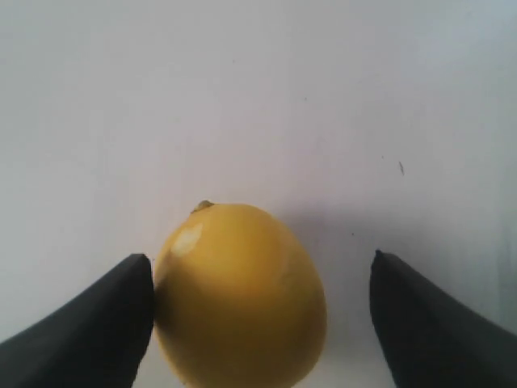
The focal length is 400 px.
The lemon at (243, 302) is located 12 mm from the end effector's fingertips.
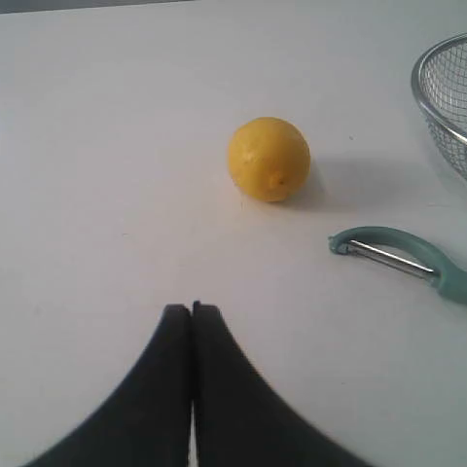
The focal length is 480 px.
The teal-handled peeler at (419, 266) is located 200 mm from the end effector's fingertips.
